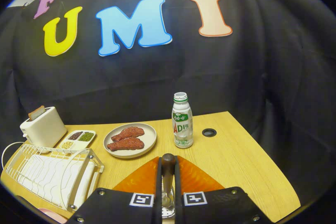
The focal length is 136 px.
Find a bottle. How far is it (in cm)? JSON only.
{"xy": [182, 120], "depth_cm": 38.2}
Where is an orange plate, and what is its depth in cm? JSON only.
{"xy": [144, 179], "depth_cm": 8.8}
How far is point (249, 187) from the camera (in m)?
0.23
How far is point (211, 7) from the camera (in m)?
0.47
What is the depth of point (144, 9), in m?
0.48
